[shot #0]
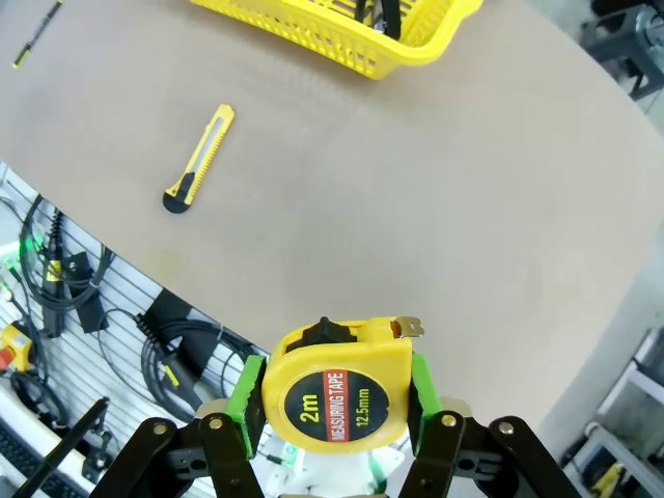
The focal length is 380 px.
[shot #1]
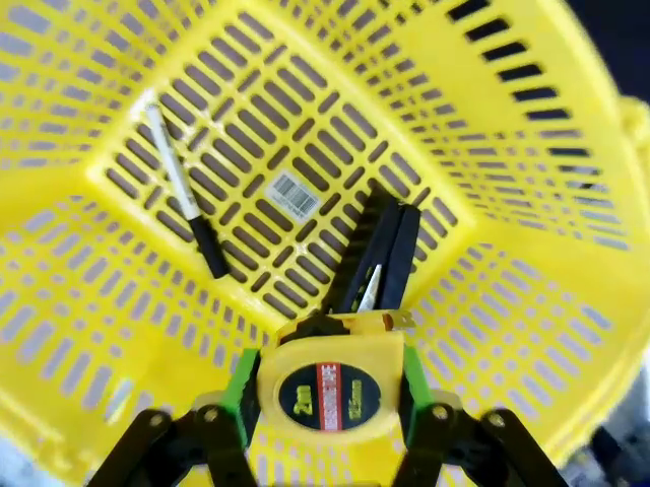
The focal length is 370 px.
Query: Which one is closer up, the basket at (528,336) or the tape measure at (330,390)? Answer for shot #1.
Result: The tape measure is closest.
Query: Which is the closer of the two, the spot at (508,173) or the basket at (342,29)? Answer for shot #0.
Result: Looks like the basket at (342,29).
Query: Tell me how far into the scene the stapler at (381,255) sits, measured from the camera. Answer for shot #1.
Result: Estimated at 10.8 inches.
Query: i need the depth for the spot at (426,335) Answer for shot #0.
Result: The spot at (426,335) sits about 18.2 inches away.
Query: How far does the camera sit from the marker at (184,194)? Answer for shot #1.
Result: Close to 9.8 inches.
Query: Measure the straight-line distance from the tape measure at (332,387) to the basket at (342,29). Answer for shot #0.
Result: Approximately 9.4 inches.
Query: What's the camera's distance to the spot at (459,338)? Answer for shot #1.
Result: 10.1 inches.
